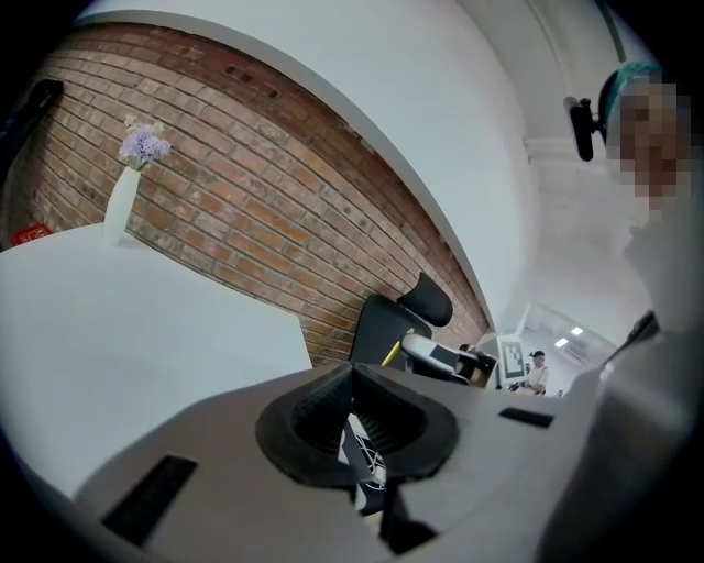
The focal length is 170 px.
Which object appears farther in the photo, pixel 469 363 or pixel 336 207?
pixel 336 207

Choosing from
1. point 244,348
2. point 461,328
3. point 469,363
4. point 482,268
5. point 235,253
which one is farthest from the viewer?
point 461,328

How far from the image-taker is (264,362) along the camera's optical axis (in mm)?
346

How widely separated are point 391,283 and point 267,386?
0.788 meters

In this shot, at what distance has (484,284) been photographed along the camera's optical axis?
1063 mm

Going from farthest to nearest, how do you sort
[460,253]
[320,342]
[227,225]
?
1. [460,253]
2. [320,342]
3. [227,225]

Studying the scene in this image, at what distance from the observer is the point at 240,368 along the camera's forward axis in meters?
0.287

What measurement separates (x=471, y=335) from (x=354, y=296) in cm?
187.7

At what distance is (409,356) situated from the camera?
0.683ft

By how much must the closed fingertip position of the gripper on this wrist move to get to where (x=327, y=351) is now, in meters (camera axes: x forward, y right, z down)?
(0.697, -0.138, 0.306)

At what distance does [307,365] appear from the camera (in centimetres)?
42.4

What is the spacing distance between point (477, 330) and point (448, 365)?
7.500 ft

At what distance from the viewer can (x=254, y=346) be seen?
368 millimetres

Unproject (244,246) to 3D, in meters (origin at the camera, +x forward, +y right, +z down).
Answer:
(0.487, -0.356, -0.113)

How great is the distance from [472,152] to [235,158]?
987mm

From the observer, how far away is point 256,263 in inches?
20.58

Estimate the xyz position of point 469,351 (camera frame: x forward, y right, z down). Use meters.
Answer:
(0.213, 0.178, 0.108)

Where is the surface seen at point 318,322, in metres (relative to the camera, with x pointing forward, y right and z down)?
(0.719, -0.152, 0.186)

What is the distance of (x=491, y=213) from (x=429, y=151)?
0.658 metres

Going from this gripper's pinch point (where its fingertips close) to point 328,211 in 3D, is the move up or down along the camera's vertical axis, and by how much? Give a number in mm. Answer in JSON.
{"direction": "up", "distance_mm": 303}

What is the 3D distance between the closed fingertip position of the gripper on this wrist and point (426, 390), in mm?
51

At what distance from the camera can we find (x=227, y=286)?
0.501m

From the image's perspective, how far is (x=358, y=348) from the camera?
663 mm

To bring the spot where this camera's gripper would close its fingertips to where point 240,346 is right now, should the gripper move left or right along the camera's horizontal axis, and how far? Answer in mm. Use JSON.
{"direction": "left", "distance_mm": 276}

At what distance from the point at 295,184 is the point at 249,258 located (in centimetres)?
29.3

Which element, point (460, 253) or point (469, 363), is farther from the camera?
point (460, 253)

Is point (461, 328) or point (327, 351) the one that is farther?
point (461, 328)
